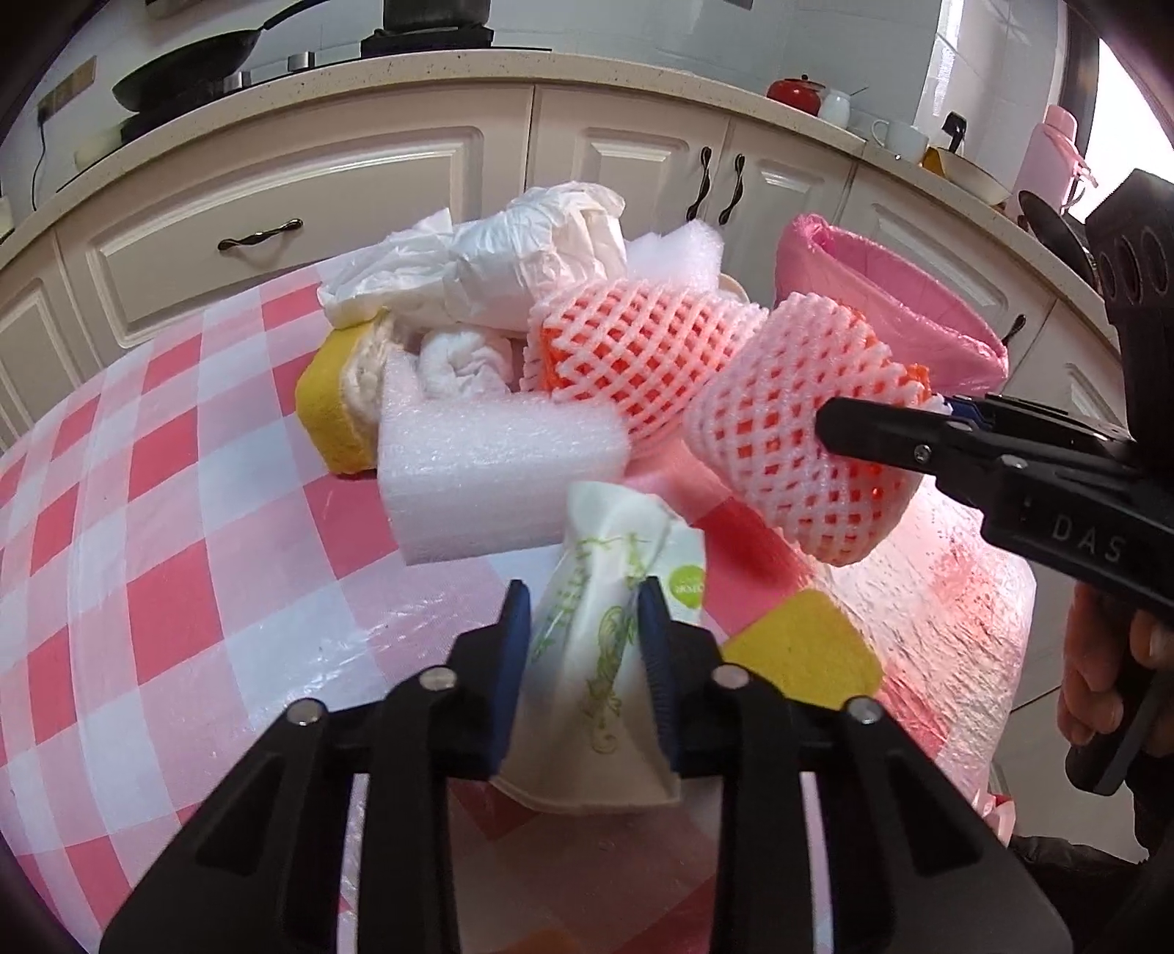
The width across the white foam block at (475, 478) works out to 5 centimeters.
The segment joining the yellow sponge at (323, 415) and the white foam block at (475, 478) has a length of 7 centimeters.
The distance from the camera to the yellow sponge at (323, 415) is 15 centimeters.
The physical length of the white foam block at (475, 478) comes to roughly 8 centimeters.
